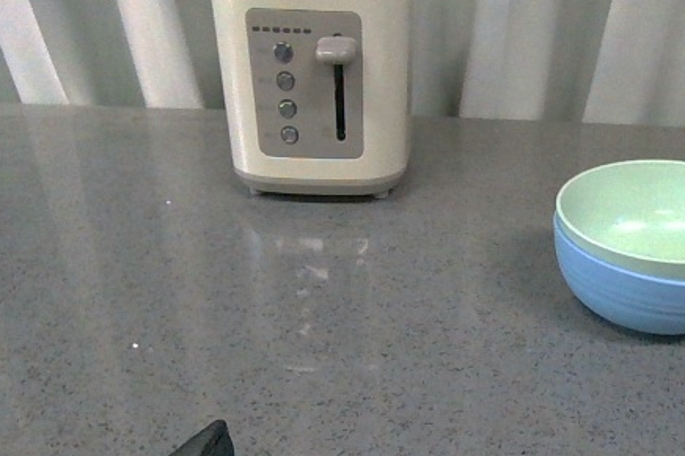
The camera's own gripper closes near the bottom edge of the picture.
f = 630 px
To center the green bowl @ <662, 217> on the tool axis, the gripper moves 15.7 cm right and 9.4 cm down.
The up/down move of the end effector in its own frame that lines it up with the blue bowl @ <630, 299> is 10.2 cm down.
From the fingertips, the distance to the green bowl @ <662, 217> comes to 38.7 cm.
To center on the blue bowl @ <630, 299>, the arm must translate right.
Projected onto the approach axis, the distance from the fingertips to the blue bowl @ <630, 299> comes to 23.4 cm.
